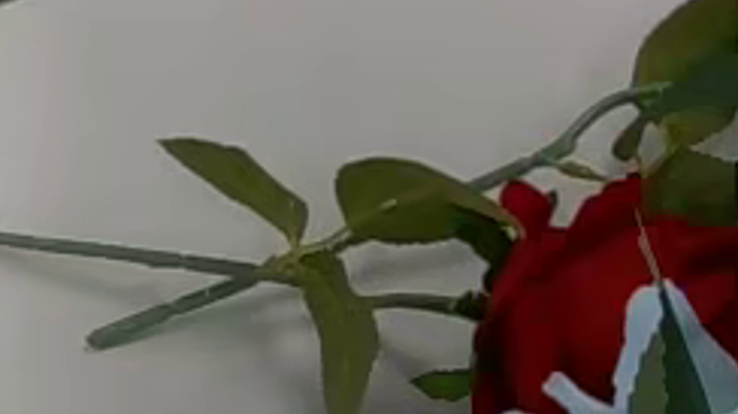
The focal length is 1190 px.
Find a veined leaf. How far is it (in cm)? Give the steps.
Pixel: (237, 176)
Edges: (186, 139), (305, 222)
Apparent span = √((305 - 186)² + (222 - 139)²) = 145 px
True span ≈ 4.7 cm
Distance = focal length × true span / apparent span = 1190 × 4.7 / 145 = 38.6 cm
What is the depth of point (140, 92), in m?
0.494
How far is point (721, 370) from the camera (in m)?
0.223
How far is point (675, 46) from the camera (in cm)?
38.4
